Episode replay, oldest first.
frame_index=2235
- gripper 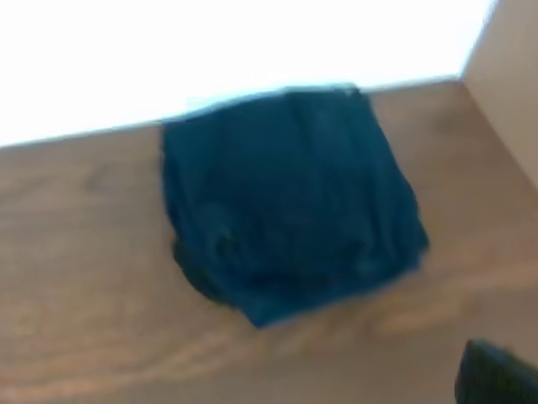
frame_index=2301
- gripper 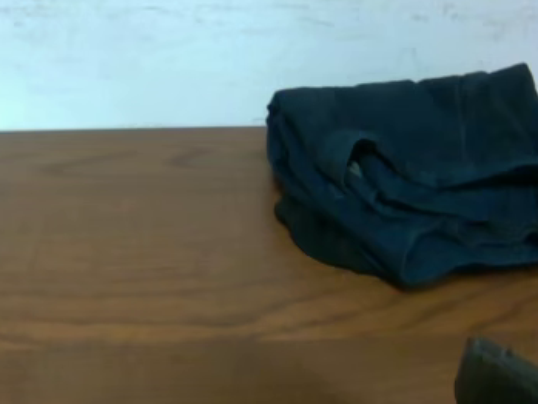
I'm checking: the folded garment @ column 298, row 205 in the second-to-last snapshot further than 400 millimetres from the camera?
Yes
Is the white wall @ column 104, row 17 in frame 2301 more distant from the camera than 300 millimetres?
Yes
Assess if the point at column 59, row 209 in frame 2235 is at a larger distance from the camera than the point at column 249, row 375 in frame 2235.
Yes
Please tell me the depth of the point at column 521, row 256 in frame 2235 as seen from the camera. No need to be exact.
The depth is 611 millimetres.
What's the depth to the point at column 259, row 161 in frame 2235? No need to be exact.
Somewhere near 569 millimetres.
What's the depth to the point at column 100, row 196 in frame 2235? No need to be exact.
Roughly 602 millimetres from the viewpoint.
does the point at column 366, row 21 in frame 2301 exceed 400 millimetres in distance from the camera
Yes
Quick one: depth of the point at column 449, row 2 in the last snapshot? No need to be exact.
Approximately 586 millimetres.
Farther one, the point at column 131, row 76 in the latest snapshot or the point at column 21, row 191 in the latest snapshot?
I think the point at column 131, row 76 in the latest snapshot.
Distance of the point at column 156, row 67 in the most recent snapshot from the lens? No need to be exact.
567 millimetres from the camera.
